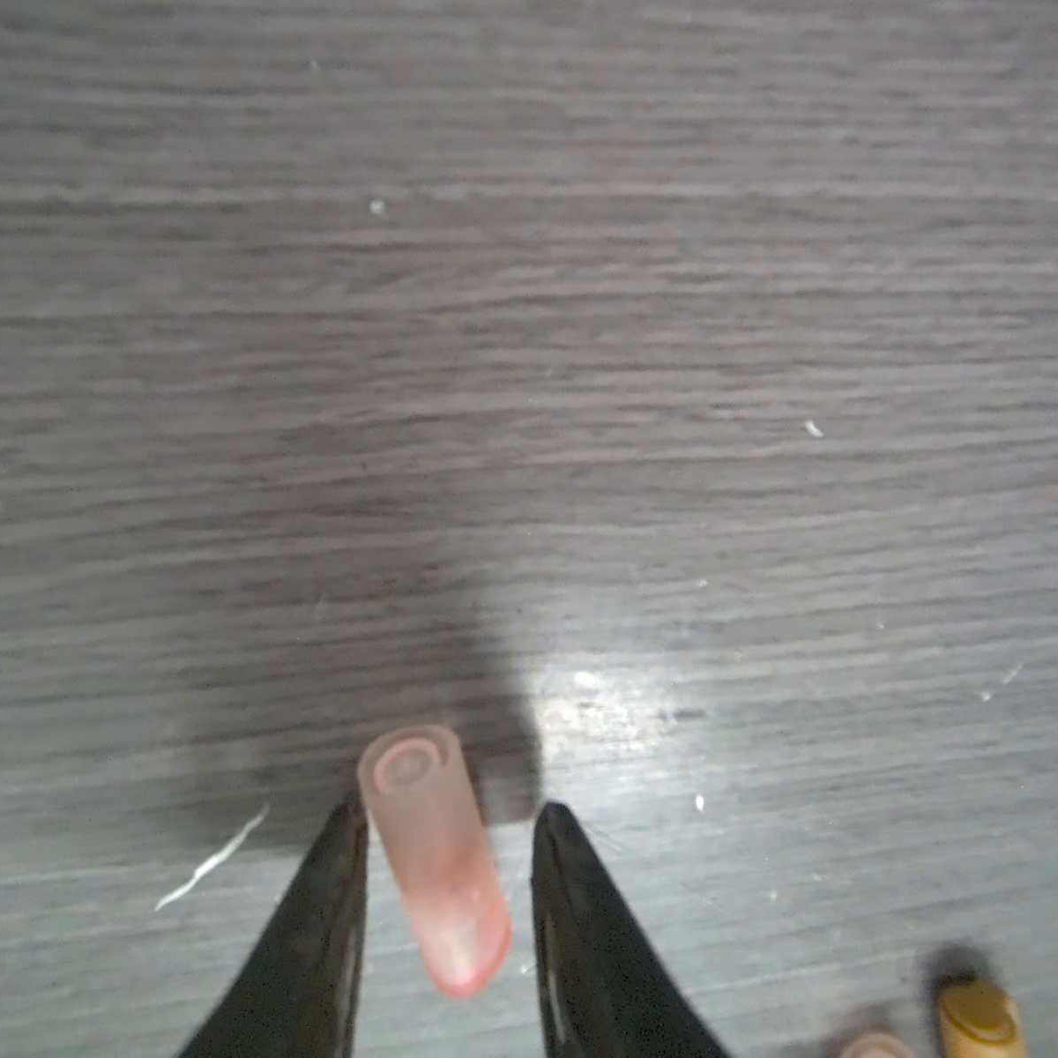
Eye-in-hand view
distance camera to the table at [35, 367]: 7.3 cm.
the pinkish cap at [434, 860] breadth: 1.5 cm.
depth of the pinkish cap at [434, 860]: 8.4 cm.
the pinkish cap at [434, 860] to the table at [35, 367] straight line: 8.1 cm.
